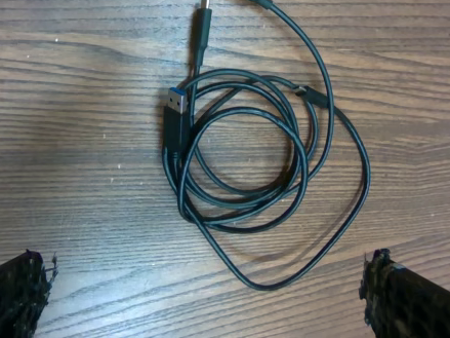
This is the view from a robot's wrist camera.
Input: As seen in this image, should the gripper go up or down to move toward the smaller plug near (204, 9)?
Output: up
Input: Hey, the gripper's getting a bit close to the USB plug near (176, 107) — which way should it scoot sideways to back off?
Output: right
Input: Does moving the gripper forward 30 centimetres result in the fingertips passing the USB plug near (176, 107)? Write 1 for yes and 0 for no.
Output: 1
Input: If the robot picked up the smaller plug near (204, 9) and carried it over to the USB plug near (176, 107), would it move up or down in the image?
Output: down
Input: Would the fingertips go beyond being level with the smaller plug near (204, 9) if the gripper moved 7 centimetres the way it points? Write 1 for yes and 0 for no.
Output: 0
